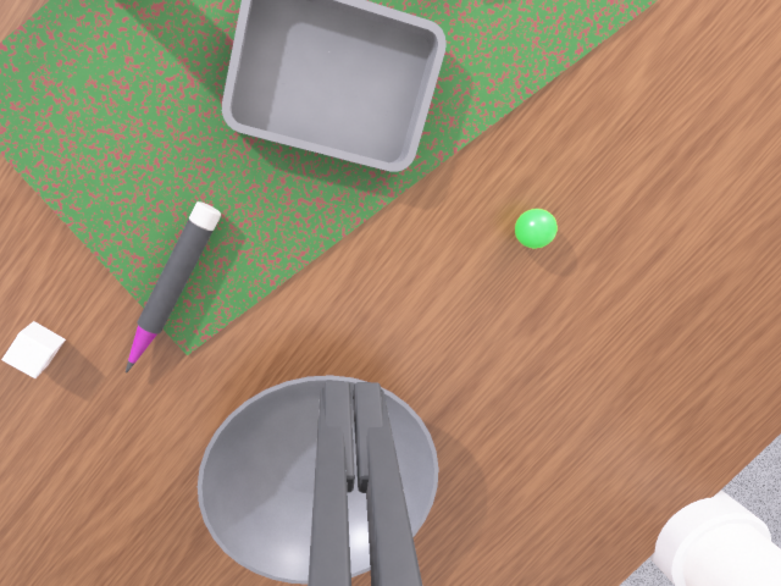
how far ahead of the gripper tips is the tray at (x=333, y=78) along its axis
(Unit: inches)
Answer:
9.4
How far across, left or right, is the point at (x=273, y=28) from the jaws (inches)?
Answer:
1.4 left
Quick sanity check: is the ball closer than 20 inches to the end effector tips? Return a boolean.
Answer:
True
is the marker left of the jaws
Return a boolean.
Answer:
True
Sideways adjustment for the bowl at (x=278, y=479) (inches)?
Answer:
1.5 left
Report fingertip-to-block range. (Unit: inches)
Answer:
10.5
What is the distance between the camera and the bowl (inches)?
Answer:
15.4
